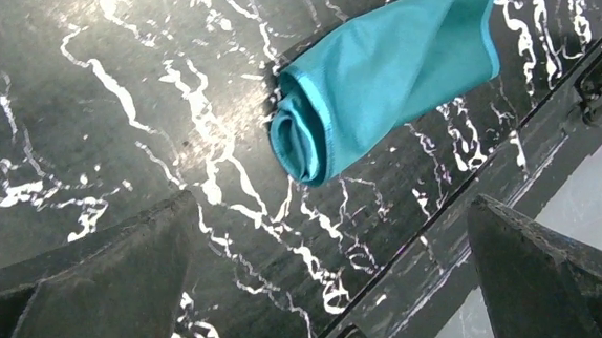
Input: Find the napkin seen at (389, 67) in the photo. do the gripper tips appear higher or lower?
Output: Lower.
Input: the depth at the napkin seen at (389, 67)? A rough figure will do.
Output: Around 40cm.
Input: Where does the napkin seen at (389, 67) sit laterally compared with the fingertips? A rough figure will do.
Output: Right by 5cm.
